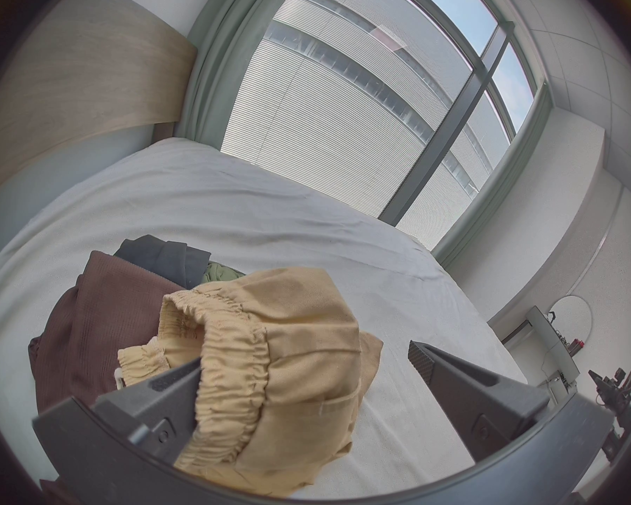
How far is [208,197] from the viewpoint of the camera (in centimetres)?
43.7

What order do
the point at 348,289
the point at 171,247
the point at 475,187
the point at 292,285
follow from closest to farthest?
1. the point at 292,285
2. the point at 171,247
3. the point at 348,289
4. the point at 475,187

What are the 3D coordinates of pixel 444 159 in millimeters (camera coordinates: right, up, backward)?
(1029, 751, -1161)

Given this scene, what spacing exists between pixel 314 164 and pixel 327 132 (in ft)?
0.73

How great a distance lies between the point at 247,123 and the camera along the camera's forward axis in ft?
2.87

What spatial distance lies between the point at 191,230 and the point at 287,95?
995 millimetres

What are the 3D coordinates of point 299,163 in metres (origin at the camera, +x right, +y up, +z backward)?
(-0.103, 0.577, -1.099)

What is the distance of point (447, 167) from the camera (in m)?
1.21

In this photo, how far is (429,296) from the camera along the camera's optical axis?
2.168 feet

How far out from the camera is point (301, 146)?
3.399ft

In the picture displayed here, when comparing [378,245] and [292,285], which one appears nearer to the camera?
[292,285]

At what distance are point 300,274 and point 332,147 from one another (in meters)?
1.18

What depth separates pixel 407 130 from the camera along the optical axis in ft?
3.56

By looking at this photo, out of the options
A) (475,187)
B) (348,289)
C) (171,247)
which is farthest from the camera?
(475,187)

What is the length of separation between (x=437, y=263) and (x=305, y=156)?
1.24 m

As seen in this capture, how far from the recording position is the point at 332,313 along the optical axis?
121 millimetres

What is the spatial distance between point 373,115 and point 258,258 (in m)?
1.22

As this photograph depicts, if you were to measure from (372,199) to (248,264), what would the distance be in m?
1.30

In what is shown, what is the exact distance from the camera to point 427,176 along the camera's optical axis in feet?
3.95

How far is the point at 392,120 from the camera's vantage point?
1.02 meters

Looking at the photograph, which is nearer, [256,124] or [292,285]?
[292,285]

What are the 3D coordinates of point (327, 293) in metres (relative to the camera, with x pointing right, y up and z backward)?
(0.009, -0.030, -0.132)

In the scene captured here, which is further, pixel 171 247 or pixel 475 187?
pixel 475 187
